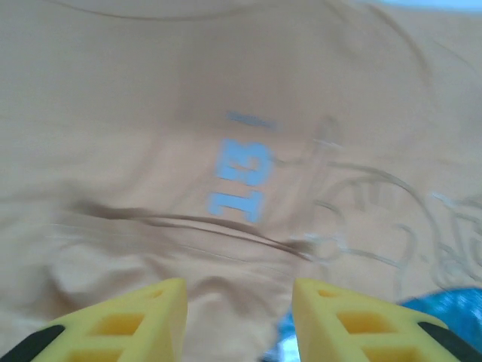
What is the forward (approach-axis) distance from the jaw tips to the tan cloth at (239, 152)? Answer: 86mm
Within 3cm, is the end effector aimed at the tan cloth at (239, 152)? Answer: yes
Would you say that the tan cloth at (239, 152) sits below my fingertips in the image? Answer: no
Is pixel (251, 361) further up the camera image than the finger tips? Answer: no
